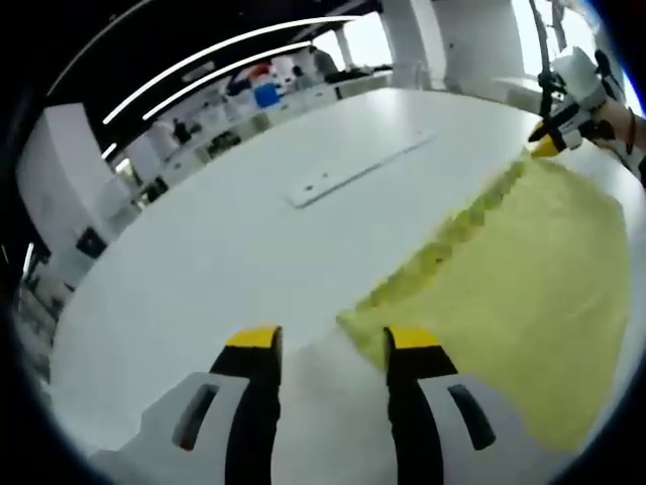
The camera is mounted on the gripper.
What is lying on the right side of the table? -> A yellow piece of cloth
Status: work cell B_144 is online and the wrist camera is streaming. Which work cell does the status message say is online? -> The work cell that is online is B_144.
The long white strip @ (353, 172) is how far from the camera (inches)? No need to be exact. Just the number. -> 11
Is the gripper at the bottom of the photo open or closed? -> Open
Is the white round table @ (202, 253) located more distant from the camera compared to the surface at (244, 181)? Yes or no? -> No.
camera distance: the surface at (215, 277) less than the yellow garment @ (505, 273)? Yes or no? -> No.
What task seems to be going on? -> Handling or folding a cloth with grippers
Give me the direct distance from the yellow garment @ (505, 273) to the long white strip @ (353, 172). Measure in inches. No need to be exact. Just the number. -> 9
